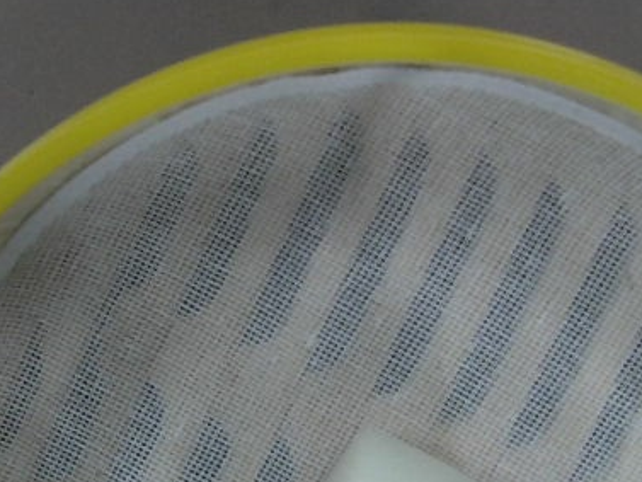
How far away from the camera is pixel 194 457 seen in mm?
200

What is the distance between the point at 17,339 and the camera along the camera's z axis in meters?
0.19

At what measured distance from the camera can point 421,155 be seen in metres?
0.19

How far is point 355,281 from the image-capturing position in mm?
200

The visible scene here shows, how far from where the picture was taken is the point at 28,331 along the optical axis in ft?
0.63

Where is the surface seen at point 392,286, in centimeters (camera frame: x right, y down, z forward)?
(1.8, 1.2, 20.0)

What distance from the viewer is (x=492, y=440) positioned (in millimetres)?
198

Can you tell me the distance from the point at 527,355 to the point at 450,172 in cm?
5.0

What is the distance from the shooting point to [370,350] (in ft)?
0.66

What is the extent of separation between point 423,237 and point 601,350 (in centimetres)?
5.3

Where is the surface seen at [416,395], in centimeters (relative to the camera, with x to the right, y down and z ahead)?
(2.4, 3.9, 20.0)

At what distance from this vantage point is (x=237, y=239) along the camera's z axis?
0.20 meters

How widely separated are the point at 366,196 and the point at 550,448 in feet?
0.26

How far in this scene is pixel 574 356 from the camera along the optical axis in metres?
0.20

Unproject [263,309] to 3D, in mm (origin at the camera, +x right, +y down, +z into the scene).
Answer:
(-15, 17, 201)
